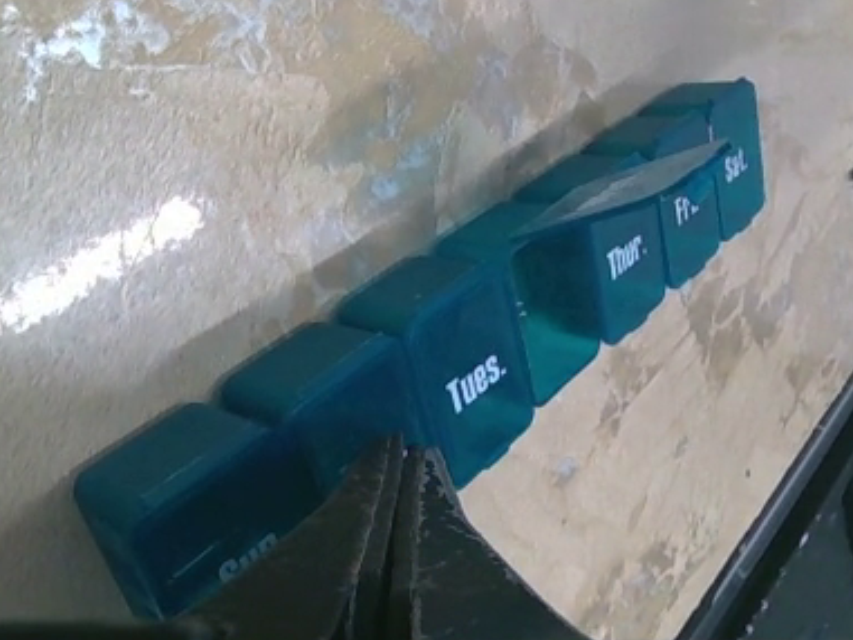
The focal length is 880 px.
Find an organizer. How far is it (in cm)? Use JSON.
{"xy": [448, 309], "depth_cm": 16.1}
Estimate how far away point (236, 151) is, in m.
0.149
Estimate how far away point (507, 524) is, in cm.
22.5
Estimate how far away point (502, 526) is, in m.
0.223
